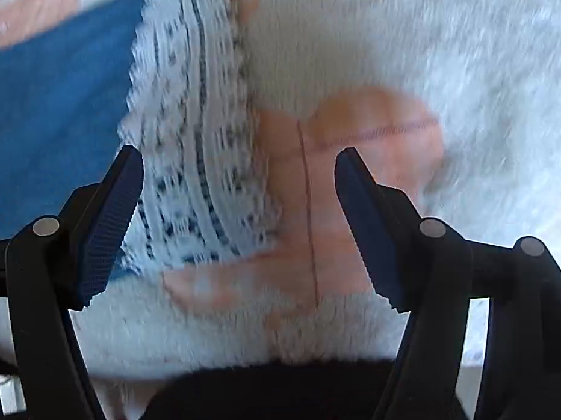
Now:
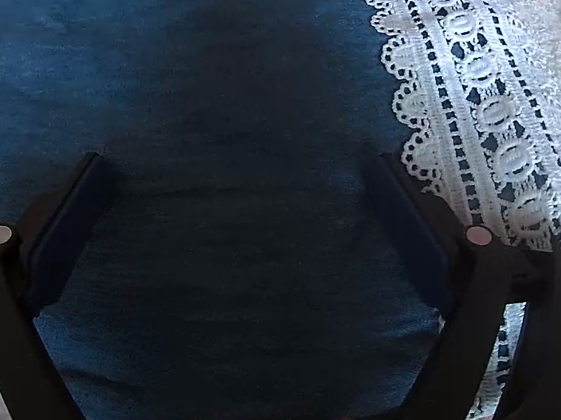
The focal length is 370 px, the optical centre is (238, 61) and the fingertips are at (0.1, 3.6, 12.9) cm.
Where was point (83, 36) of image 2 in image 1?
[15, 100]
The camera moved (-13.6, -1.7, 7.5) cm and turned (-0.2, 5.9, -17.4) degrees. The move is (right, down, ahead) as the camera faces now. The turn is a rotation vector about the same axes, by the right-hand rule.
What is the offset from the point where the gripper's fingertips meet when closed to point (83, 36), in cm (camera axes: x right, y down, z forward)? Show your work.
Same point in image 1: (15, 100)
Lens distortion: too large to triangulate
Depth ≈ 16.0 cm
Right of the camera ≈ -7.2 cm
Down from the camera ≈ -1.1 cm
Offset = (right, down, depth) - fingertips = (-7.2, -1.1, 16.0) - (0.1, 3.6, 12.9) = (-7.3, -4.7, 3.1) cm
Between the fingers? no
